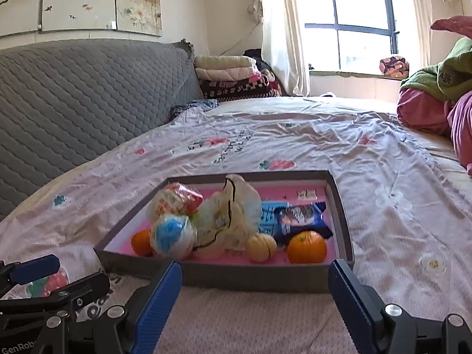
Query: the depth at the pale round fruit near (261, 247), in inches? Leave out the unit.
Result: 9.3
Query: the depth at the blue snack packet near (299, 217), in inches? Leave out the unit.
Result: 10.8
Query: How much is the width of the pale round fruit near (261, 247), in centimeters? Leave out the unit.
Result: 3.2
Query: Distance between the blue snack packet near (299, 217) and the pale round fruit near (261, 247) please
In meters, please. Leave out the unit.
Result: 0.067
